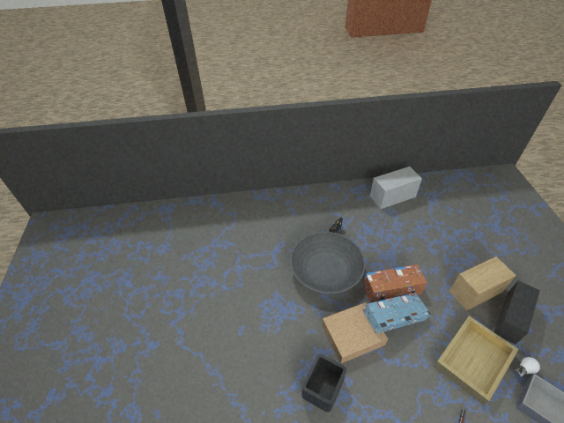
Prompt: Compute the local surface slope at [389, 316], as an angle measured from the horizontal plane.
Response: 16 degrees

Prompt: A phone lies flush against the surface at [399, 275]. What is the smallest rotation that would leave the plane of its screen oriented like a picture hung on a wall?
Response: 90 degrees

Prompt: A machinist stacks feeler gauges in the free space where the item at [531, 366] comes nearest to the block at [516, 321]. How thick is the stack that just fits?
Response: 1.2 in

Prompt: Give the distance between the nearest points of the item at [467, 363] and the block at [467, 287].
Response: 1.1 in

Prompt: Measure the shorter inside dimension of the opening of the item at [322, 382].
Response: 1.9 in

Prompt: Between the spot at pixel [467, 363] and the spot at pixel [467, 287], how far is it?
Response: 5.8 in

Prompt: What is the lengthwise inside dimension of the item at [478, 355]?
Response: 4.4 in

